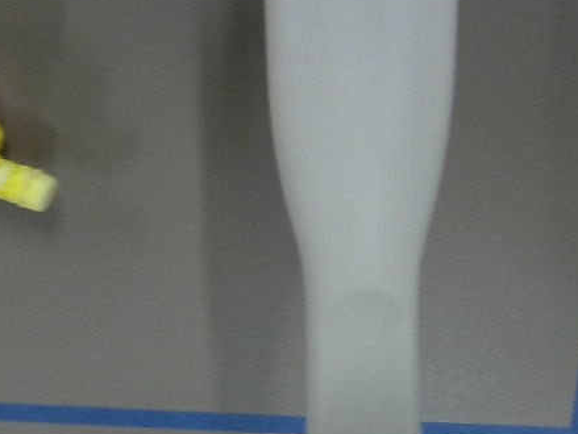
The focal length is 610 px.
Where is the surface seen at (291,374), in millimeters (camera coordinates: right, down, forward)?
(1, 76, 295)

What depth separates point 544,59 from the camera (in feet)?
0.837

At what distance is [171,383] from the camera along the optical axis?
299 mm

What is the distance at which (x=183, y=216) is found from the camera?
278 mm

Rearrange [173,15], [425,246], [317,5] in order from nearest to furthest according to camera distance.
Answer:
[317,5] < [173,15] < [425,246]

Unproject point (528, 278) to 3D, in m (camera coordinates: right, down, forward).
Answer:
(0.111, 0.028, 0.280)

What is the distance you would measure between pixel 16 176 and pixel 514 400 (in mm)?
247

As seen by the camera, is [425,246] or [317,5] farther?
[425,246]

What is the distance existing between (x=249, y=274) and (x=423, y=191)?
0.571 ft

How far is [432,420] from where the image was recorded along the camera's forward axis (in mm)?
300

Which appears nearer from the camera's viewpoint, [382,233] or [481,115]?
[382,233]

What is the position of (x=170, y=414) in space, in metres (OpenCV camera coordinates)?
(-0.058, 0.098, 0.304)

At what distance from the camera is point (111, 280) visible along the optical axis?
28.7 centimetres

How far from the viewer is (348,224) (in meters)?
0.116

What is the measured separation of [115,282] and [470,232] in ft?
0.545

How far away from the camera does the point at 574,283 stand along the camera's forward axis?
0.280 m

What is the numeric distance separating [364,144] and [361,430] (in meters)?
0.056

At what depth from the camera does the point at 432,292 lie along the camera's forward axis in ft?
0.931

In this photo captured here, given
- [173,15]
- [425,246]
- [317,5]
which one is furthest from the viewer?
[425,246]

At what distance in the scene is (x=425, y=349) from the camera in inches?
11.44

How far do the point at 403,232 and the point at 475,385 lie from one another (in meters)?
0.206

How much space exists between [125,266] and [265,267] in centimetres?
6.5

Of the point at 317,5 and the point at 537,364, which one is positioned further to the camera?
the point at 537,364
